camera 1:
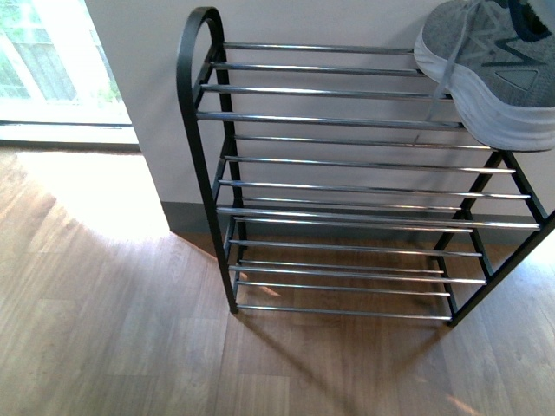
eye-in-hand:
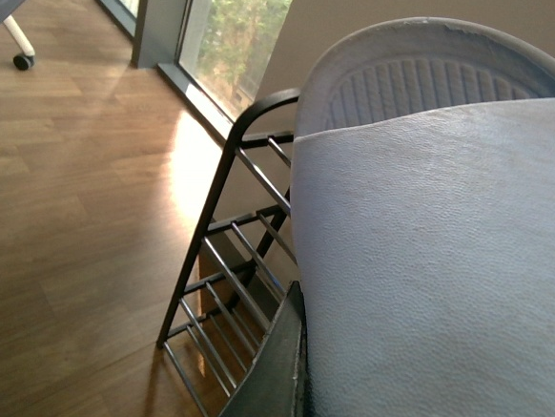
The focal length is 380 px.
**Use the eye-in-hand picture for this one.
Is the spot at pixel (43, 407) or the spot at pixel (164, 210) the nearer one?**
spot at pixel (43, 407)

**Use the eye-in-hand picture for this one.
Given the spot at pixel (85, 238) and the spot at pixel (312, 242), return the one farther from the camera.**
spot at pixel (85, 238)

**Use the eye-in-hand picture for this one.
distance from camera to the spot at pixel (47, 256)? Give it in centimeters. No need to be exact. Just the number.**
86

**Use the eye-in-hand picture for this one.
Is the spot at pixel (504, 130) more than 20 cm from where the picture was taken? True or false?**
False.

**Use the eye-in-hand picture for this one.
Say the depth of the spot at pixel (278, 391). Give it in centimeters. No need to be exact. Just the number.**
6

